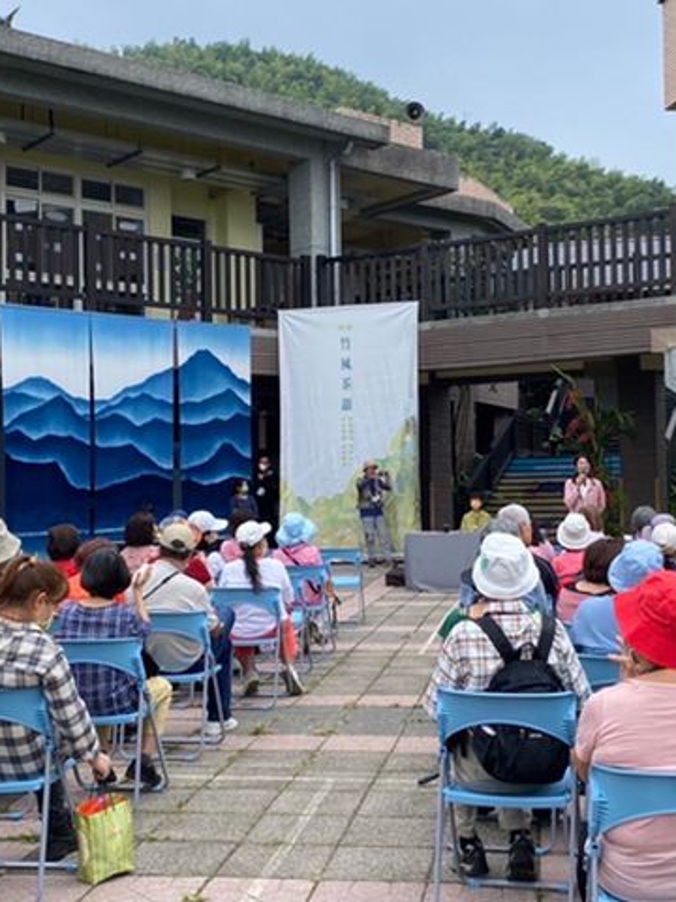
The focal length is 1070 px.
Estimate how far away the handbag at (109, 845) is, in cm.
398.4
